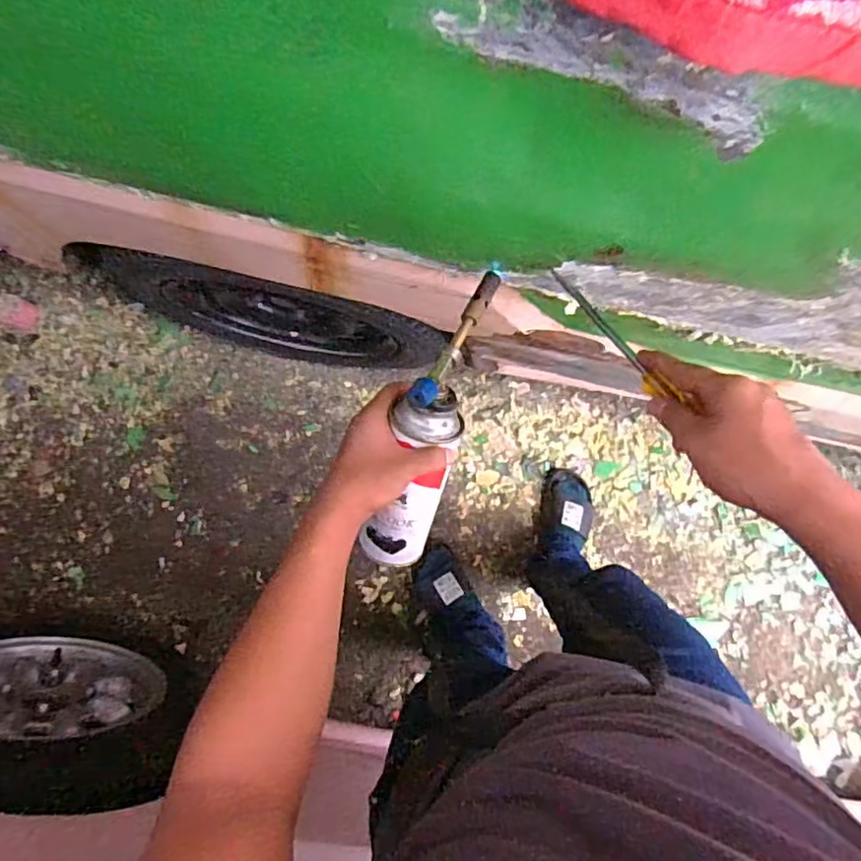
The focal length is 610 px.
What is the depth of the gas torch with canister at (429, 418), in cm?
52.8
